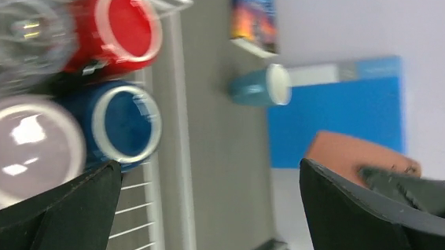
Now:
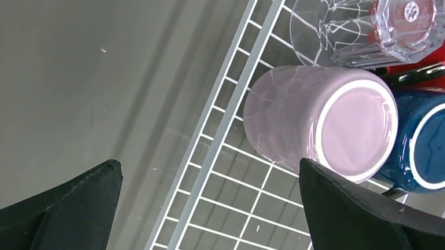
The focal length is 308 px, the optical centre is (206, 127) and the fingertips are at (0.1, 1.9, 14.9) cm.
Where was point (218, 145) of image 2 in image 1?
out of view
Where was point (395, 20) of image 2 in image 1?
[11, 41]
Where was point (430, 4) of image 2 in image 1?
[42, 18]
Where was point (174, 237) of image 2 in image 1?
out of view
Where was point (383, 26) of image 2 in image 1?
out of view
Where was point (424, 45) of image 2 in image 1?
[59, 53]
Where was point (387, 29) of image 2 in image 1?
[6, 53]
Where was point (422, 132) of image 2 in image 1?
[109, 118]
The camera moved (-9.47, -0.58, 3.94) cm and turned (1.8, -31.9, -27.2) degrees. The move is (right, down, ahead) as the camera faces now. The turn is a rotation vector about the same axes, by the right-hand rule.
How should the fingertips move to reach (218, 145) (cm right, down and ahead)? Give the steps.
Match in image 1: out of view, so can't triangulate
Depth by eye ≈ 20.1 cm
Right of the camera = (x - centre x) * depth / focal length = (218 - 206) * 20.1 / 308 = 0.8 cm
Down from the camera = (y - centre y) * depth / focal length = (145 - 127) * 20.1 / 308 = 1.2 cm
From the fingertips = (right, down, depth) - fingertips = (0.8, 1.2, 20.1) - (0.1, 1.9, 14.9) = (0.7, -0.7, 5.2) cm
Between the fingers? no
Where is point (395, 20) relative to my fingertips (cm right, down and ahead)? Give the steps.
Match in image 1: (11, 41)
Lens distortion: small
With the camera's turn undone = (11, 41) rotated by (-1.8, 31.9, 27.2) degrees = (247, 30)
Shift in x = 247 - 395 = -148 px
Pixels from centre = 247 - 206 = 41 px
Depth = (focal length * move right - pixels from centre * move ahead) / shift = (308 * (-9.47) - 41 * 3.94) / (-148) = (-2916.76 - 161.54) / (-148) = -3078.3 / (-148) = 20.8 cm
Right of the camera ≈ 12.9 cm
Down from the camera ≈ -7.3 cm
From the fingertips = (right, down, depth) - fingertips = (12.9, -7.3, 20.8) - (0.1, 1.9, 14.9) = (12.8, -9.2, 5.9) cm
Between the fingers? no
